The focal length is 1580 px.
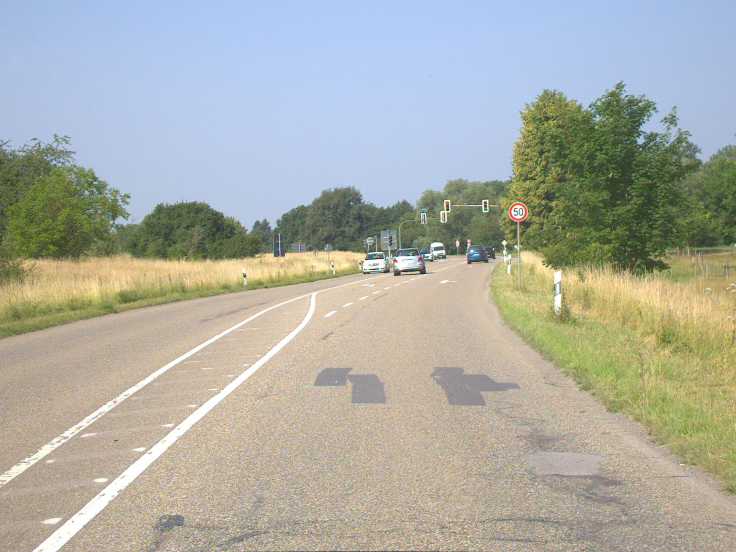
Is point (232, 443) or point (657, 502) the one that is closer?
point (657, 502)

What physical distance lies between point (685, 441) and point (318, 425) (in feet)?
10.5

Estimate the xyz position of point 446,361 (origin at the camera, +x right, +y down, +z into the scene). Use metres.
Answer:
(1.04, 1.13, 20.90)

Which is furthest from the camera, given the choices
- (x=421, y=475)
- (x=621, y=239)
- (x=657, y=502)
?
(x=621, y=239)

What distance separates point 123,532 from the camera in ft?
27.9

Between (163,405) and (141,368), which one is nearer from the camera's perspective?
(163,405)

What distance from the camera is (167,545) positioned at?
8.13 metres

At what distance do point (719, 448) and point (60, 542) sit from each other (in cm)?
541

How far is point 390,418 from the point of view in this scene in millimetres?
14138

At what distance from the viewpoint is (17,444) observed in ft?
40.2

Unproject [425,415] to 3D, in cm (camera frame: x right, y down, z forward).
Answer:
(53, 127, 1447)

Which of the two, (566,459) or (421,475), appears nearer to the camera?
(421,475)

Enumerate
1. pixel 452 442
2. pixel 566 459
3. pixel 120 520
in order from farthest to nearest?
1. pixel 452 442
2. pixel 566 459
3. pixel 120 520

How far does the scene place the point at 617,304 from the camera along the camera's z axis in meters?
34.1

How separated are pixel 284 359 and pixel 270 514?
12.5 metres

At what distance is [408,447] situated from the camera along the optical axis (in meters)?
12.1

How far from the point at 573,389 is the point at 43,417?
5.97m

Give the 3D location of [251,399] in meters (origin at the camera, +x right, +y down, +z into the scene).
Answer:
(-1.17, 1.24, 15.86)

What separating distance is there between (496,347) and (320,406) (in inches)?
364

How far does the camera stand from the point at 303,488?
10063 millimetres

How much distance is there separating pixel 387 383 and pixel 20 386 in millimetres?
4079

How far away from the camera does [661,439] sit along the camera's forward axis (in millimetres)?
12863

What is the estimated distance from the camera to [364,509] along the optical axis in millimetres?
9286
